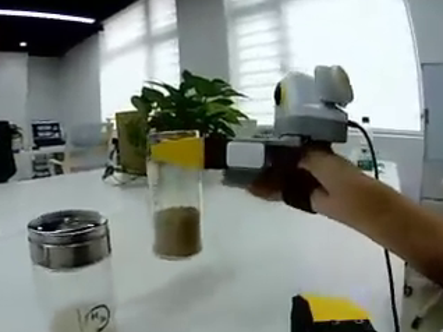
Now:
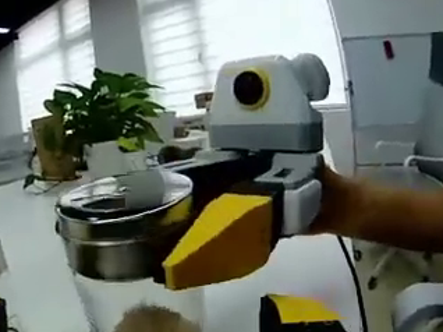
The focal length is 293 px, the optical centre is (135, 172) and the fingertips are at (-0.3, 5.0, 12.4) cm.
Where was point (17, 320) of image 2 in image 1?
[108, 298]
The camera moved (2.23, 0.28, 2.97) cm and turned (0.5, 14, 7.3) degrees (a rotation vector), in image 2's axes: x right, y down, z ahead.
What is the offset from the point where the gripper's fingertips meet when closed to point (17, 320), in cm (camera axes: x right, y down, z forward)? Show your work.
Same point in image 1: (108, 298)
Lens distortion: too large to triangulate
Depth by eye ≈ 15.1 cm
Right of the camera ≈ -7.2 cm
Down from the camera ≈ 8.9 cm
From the fingertips = (right, down, depth) - fingertips = (-7.2, 8.9, 15.1) - (-0.3, 5.0, 12.4) = (-6.9, 3.9, 2.7) cm
Between the fingers? no
